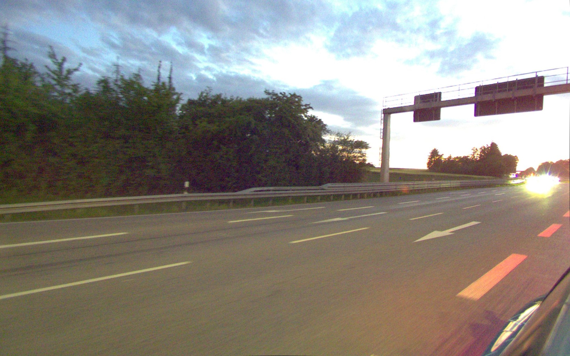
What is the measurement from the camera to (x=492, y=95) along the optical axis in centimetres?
2097

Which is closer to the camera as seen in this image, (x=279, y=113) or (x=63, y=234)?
(x=63, y=234)

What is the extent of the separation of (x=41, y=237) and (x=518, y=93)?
26.1m

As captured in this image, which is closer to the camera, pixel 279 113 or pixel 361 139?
pixel 279 113

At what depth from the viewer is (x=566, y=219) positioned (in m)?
10.4

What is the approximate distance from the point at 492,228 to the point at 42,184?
57.5 ft

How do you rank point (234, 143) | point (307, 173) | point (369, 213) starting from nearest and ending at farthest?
point (369, 213) < point (234, 143) < point (307, 173)

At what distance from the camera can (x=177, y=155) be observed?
17044mm

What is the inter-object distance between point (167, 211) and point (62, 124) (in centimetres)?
689

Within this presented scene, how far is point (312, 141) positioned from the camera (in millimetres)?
21987

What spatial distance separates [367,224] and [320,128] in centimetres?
1644

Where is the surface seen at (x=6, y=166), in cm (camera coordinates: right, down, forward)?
(-1354, -40, 1453)

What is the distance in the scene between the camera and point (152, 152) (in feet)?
54.6

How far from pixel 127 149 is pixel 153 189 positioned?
2.49m

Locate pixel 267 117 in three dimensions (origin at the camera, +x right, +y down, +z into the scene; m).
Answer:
(-1.11, -4.40, 23.49)

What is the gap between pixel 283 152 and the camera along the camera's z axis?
72.2 ft

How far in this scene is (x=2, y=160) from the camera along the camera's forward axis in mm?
13059

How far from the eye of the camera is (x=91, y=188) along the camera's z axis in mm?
14825

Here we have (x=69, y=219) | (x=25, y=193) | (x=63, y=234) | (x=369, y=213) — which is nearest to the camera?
(x=63, y=234)

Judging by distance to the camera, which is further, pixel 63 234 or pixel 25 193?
pixel 25 193

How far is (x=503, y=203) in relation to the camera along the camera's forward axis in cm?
1712

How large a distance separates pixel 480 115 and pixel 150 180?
2381 cm

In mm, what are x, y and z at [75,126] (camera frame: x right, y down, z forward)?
(-10642, -2410, 15234)
